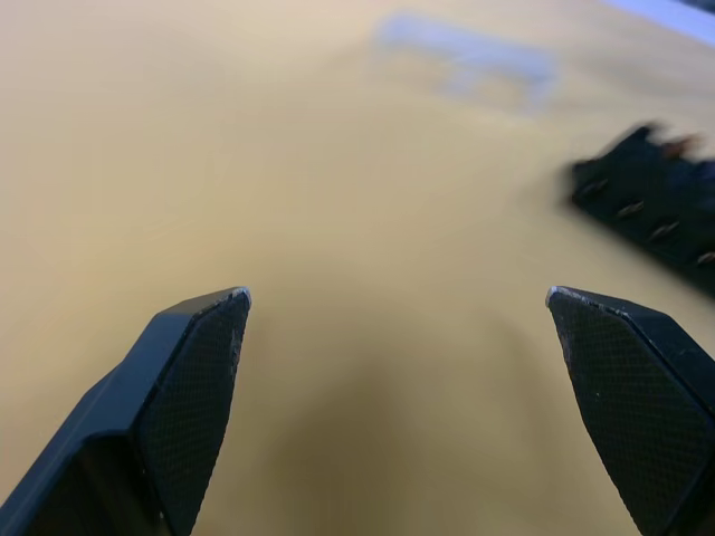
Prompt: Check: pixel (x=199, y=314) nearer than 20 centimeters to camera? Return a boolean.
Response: True

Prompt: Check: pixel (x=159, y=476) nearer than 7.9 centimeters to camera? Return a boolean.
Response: True

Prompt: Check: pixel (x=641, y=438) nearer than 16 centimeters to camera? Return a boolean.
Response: True

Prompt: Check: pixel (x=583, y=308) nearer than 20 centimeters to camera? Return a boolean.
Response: True

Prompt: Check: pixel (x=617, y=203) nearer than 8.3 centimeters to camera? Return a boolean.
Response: False

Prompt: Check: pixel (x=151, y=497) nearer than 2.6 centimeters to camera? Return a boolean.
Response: False

